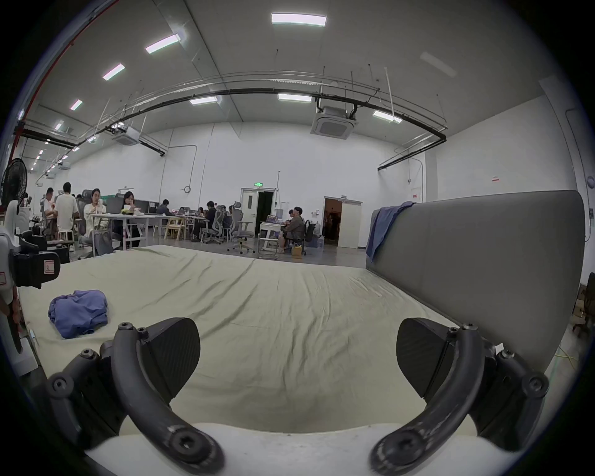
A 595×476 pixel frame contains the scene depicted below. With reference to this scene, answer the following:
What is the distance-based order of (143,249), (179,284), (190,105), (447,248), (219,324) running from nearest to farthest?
1. (219,324)
2. (447,248)
3. (179,284)
4. (143,249)
5. (190,105)

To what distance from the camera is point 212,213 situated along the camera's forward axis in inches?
179.87

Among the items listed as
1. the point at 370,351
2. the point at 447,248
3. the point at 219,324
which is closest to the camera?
the point at 370,351

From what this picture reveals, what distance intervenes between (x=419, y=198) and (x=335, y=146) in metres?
4.373

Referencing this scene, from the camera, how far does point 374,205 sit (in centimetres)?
729.9

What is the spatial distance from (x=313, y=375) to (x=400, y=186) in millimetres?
8883

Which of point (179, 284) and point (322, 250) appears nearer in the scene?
point (179, 284)

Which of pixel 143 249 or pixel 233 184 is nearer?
pixel 143 249

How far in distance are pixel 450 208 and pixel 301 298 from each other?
760mm

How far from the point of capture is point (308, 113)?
5913 millimetres

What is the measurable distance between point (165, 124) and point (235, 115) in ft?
13.476

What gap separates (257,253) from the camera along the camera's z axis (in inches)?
162.51

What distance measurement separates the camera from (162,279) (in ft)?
2.166

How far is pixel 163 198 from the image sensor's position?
6778mm

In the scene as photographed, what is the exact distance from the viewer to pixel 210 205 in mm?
4640

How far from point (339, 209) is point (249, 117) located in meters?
5.730

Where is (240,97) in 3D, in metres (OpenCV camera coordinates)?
(-2.085, -5.169, 4.906)

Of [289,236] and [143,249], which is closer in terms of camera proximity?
[143,249]

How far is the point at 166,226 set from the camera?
4.405 metres

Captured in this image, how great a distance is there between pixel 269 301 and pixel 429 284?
72.1 cm

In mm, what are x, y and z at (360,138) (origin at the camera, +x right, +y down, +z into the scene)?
(2899, -4582, 6934)

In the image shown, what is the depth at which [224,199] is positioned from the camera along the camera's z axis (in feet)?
22.927

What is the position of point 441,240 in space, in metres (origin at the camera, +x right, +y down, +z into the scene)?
(0.633, 0.009, 0.609)
